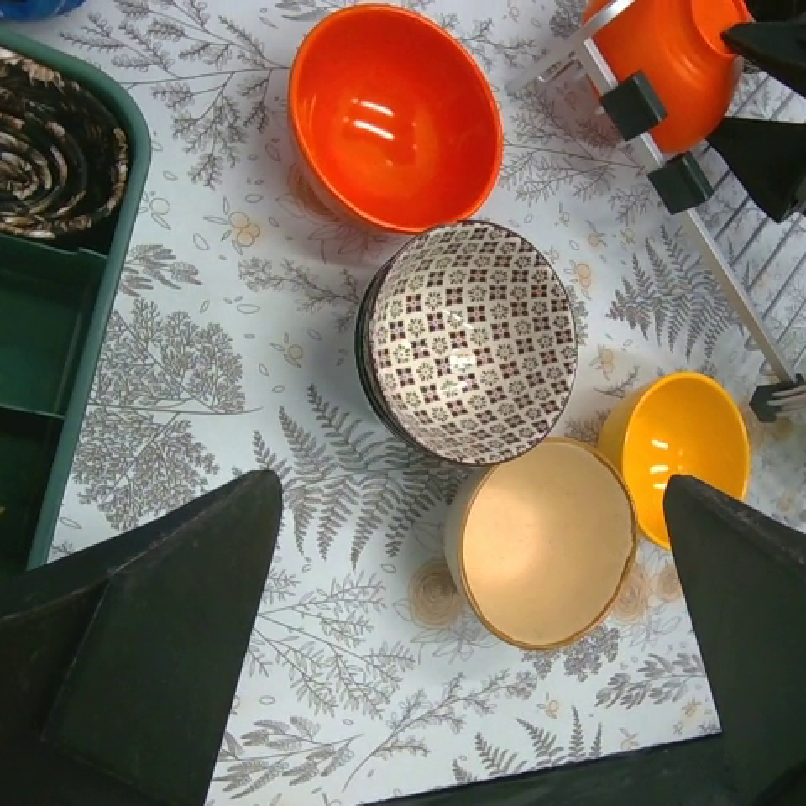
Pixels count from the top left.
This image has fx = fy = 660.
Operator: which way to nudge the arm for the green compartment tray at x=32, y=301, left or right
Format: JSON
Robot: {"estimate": "left"}
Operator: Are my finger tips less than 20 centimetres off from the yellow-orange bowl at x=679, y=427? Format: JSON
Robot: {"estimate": false}
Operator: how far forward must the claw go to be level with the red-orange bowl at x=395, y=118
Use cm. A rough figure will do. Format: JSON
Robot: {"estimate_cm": 26}
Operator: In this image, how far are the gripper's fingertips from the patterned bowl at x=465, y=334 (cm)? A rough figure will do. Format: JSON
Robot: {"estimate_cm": 22}
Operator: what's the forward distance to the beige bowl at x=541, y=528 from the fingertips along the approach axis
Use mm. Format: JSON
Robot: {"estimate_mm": 120}
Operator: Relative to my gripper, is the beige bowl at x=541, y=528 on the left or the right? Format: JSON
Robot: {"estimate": "right"}
